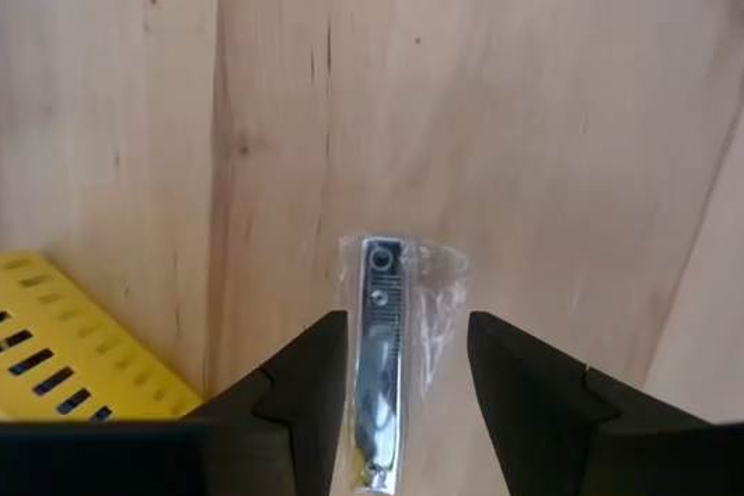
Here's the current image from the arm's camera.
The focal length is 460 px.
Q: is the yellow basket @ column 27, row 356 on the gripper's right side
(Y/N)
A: N.
